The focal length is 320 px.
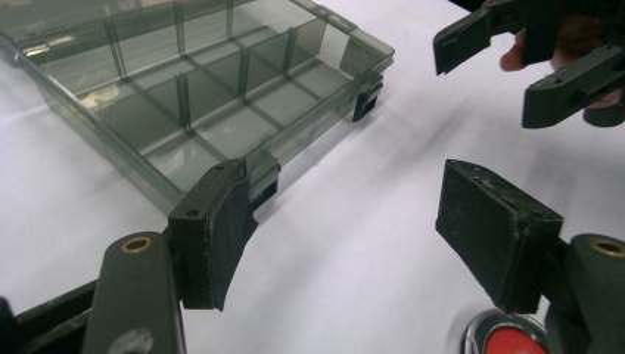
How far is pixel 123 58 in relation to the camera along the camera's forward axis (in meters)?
0.21

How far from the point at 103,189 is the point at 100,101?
67 mm

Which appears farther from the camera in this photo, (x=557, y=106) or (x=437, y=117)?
(x=437, y=117)

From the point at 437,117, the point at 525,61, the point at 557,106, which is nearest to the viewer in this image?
the point at 557,106

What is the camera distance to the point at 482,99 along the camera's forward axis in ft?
1.01

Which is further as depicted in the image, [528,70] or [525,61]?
[528,70]

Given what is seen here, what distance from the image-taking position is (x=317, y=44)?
27.1 centimetres

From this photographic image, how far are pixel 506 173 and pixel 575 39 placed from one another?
0.10 meters

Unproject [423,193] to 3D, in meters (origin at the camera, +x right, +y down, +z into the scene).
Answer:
(0.076, 0.011, 0.218)

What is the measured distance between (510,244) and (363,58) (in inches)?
8.95

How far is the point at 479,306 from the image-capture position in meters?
0.18

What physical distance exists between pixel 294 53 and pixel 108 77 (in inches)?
5.17

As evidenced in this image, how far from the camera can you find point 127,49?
21.0 centimetres

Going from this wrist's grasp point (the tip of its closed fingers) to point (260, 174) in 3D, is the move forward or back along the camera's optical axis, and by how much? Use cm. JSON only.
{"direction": "forward", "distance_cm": 4.5}

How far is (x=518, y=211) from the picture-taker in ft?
0.19

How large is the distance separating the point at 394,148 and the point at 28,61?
218mm

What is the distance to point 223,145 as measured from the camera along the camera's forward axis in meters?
0.20

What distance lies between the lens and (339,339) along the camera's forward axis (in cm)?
14.9

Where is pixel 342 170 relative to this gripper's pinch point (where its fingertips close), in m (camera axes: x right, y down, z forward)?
(0.010, -0.007, 0.102)

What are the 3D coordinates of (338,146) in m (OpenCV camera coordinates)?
(0.018, -0.022, 0.226)

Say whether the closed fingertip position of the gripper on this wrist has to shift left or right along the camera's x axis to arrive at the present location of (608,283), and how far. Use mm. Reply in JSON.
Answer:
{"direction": "right", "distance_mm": 33}

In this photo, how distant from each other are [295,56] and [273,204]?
0.435 ft

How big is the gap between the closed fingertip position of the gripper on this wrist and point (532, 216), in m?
0.06

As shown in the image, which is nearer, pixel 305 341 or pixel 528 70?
pixel 305 341

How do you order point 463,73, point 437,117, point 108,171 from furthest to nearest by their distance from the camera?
point 463,73, point 437,117, point 108,171

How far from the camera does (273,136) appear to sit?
0.16 metres

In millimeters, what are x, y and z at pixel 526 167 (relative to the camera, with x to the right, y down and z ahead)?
(176, -8, 261)
